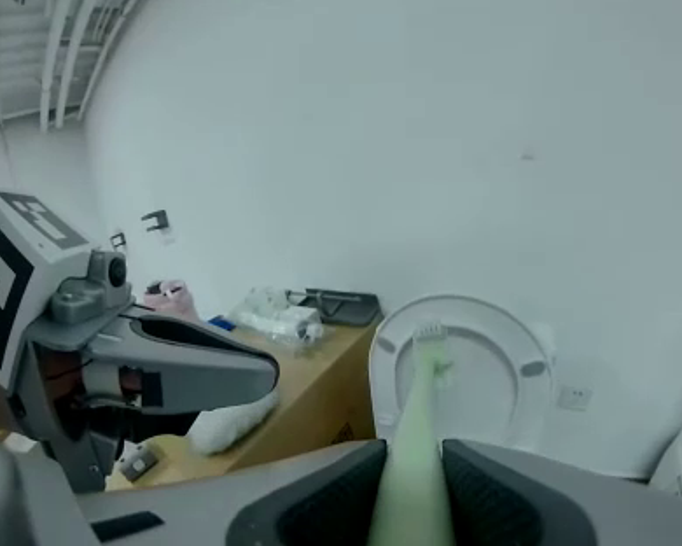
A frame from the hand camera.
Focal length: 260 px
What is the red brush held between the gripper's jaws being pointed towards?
The brush is pale green, not red; it points towards the raised toilet seat.
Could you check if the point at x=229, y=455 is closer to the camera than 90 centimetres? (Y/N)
Y
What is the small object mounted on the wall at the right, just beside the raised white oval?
It is a white electrical wall socket.
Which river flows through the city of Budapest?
The Danube.
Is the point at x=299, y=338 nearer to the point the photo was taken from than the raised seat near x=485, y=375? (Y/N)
N
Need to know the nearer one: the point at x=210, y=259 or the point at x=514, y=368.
the point at x=514, y=368
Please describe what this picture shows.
A gripper holds a pale green brush in front of a raised white toilet lid and seat, with a brown box holding assorted items beside it against a plain wall and another gripper device at the left.
